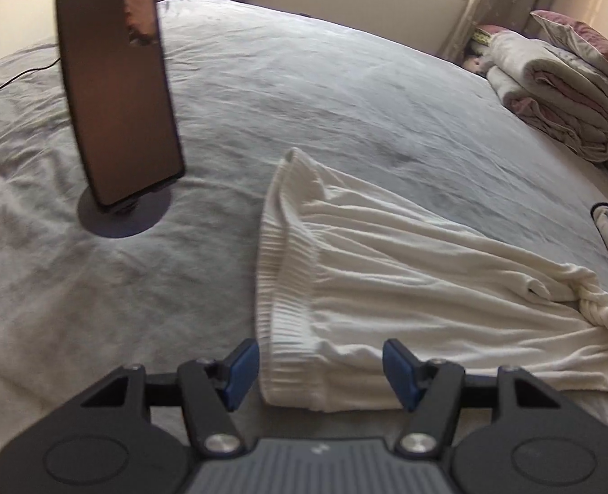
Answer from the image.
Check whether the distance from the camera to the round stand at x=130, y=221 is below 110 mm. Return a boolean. false
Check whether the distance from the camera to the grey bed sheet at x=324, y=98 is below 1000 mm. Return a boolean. true
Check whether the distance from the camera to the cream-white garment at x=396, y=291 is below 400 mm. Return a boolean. true
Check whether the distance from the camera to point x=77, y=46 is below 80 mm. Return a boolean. false
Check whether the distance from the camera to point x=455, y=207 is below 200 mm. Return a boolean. false
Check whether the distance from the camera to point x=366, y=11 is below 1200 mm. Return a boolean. false
